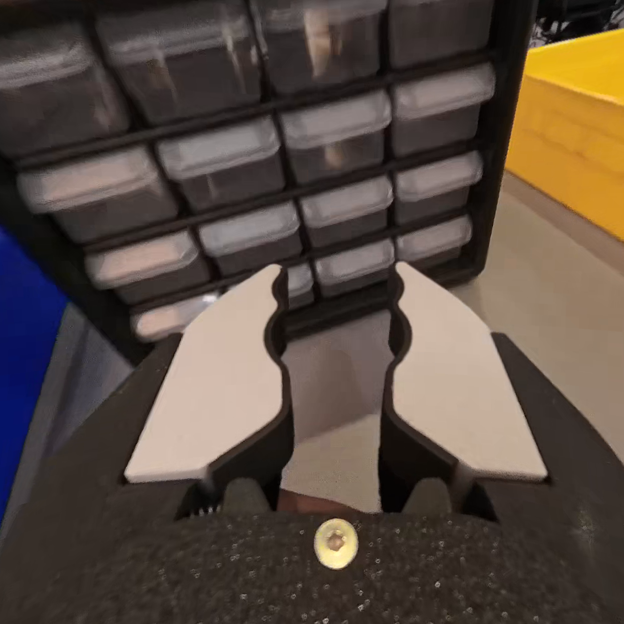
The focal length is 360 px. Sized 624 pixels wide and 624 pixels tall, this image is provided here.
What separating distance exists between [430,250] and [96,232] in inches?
7.78

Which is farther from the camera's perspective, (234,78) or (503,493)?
(234,78)

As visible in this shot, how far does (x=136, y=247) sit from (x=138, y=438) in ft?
0.505

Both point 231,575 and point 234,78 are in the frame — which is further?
point 234,78

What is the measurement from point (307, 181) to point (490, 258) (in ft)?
0.600

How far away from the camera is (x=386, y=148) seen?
19.9 cm

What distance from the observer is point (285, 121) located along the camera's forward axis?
0.170 meters

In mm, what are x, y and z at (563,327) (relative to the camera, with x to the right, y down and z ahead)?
(175, 10, 234)

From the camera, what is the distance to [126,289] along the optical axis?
0.218 metres

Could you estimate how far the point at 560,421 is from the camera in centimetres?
6.7

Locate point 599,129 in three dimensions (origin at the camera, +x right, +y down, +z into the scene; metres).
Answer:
(0.222, -0.142, 0.251)

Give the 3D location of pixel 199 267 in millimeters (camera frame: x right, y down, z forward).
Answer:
(-66, -28, 220)

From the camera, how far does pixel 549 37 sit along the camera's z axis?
7.895 ft

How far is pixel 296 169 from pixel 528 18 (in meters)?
0.130

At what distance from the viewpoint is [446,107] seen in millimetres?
174

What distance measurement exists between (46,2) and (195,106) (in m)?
0.055

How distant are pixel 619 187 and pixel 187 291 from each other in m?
0.330

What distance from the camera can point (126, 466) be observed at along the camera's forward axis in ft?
0.219

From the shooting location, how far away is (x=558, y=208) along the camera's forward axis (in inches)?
12.70

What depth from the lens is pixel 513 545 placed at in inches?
1.90
